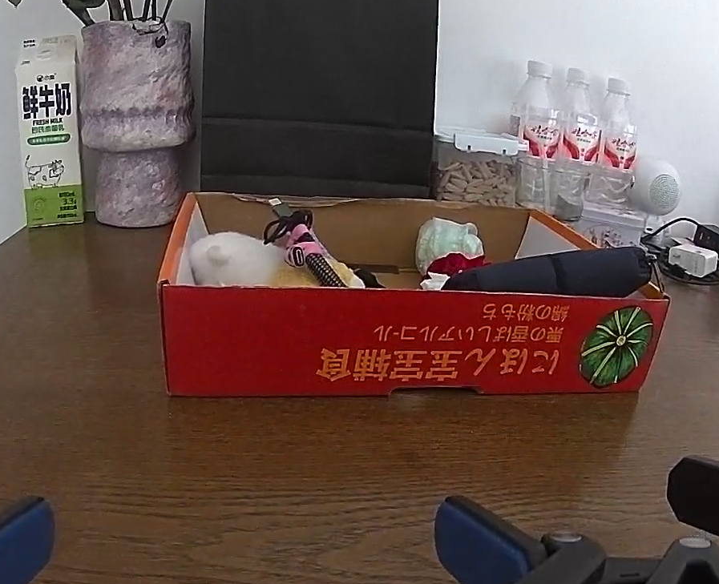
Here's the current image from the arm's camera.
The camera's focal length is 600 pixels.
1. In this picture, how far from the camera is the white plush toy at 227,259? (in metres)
0.385 m or so.
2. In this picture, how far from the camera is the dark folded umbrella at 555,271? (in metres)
0.348 m or so.
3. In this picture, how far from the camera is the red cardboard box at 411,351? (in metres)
0.346 m or so.
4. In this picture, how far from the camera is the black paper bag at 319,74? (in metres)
0.626 m or so.
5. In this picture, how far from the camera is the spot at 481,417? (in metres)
0.349 m or so.
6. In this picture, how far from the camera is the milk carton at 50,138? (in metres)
0.622 m or so.
